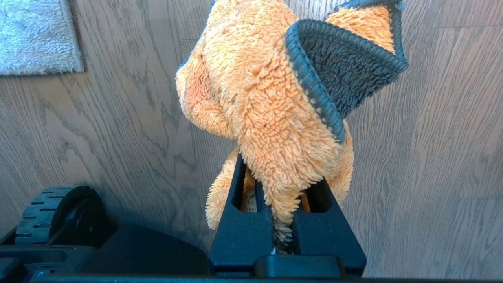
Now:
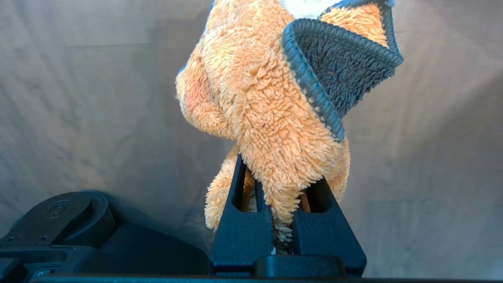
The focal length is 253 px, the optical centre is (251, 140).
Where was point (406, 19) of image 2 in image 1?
out of view
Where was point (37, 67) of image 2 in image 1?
[147, 60]
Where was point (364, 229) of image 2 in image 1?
[445, 225]
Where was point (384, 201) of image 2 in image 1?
[471, 196]
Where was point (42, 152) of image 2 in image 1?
[137, 147]
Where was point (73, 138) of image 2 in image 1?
[171, 132]
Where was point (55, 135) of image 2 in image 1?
[153, 130]
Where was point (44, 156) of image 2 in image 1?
[138, 151]
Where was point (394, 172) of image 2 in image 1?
[486, 167]
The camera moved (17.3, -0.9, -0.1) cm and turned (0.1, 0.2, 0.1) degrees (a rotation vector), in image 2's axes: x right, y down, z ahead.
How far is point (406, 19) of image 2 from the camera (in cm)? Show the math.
In image 1: out of view, so can't triangulate
Estimated depth ≈ 37.3 cm
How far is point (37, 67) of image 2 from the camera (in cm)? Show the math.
In image 1: (147, 60)
Lens distortion: small
With the camera's turn undone = (147, 60) rotated by (-0.1, -0.2, -0.1) degrees = (146, 61)
Parallax in x = 146 - 37 = 109 px
Pixels from centre = 146 - 251 = -105 px
Depth = (focal length × move right - pixels from centre × move ahead) / parallax = (253 × 17.3 - (-105) × (-0.1)) / 109 = (4376.9 - 10.5) / 109 = 4366.4 / 109 = 40.1 cm
